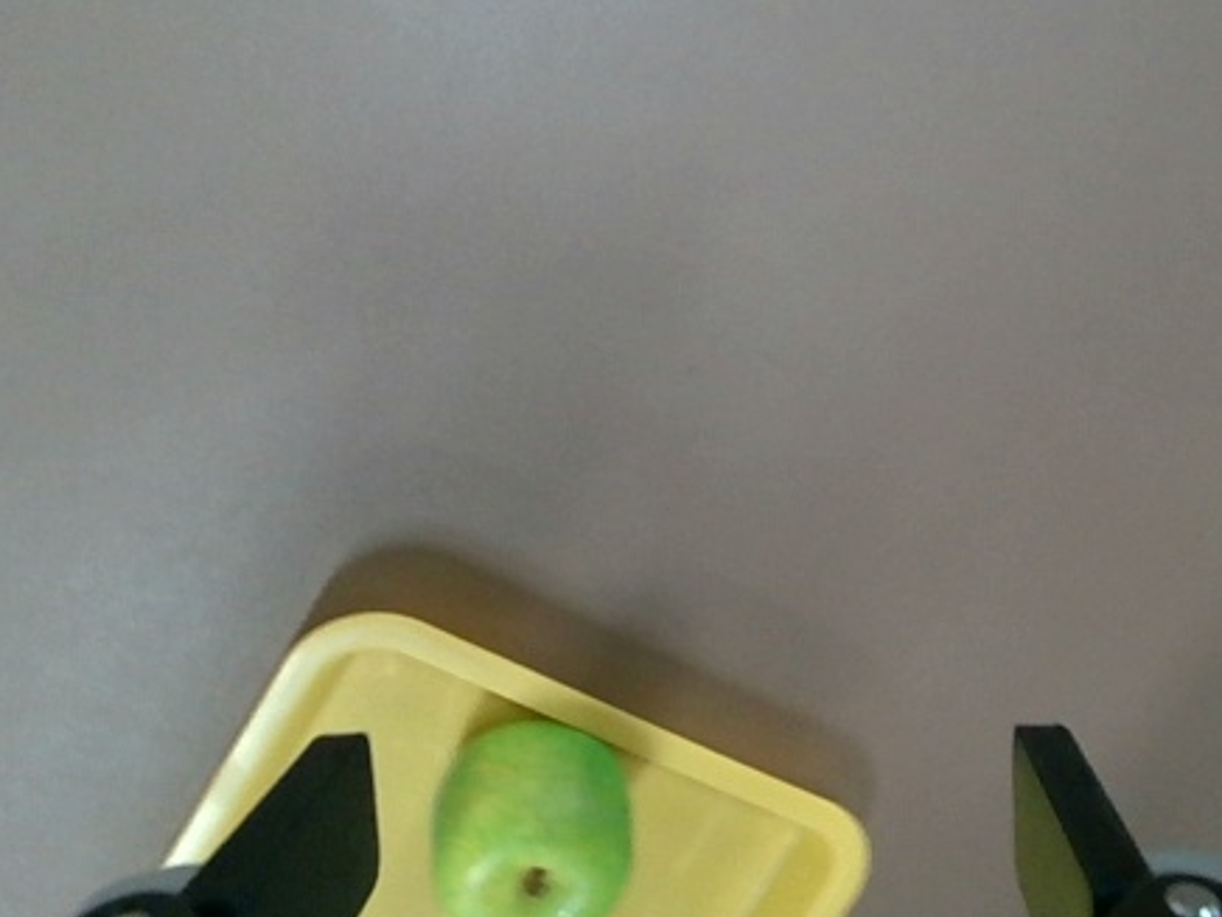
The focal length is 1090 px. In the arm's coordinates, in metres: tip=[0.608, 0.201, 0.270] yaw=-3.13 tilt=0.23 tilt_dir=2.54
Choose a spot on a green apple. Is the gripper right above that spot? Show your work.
Green apple: at (531, 806)
Where the gripper would land: (597, 340)
Error right in the picture ≈ -0.036 m
Error up in the picture ≈ -0.159 m
Picture right, in the arm's axes = (cos(yaw), sin(yaw)) = (cos(-3.13), sin(-3.13)) = (-1.000, -0.012)
Picture up, in the arm's axes = (-sin(yaw), cos(yaw)) = (0.012, -1.000)
Move = error right × picture right + error up × picture up = -0.036 × (-1.000, -0.012) + (-0.159) × (0.012, -1.000) = (0.034, 0.159) m
Goal = tip + move = (0.608, 0.201) + (0.034, 0.159) = (0.642, 0.360) m
Distance to move = √(0.034² + 0.159²) = 0.163 m
Lined up (within 0.02 m)? 0.163 ≥ 0.02, so no
